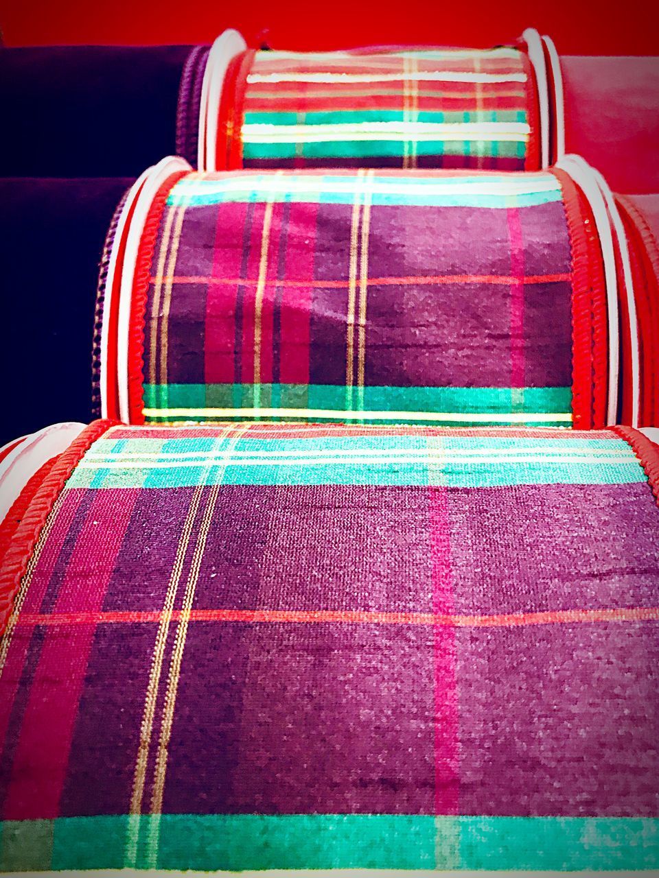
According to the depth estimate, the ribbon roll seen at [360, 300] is 118 mm from the camera.
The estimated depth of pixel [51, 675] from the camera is 88 mm.
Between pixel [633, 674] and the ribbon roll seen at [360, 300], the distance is 62 mm.
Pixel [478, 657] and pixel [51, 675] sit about 46 mm from each other.
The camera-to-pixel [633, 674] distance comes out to 85 mm.
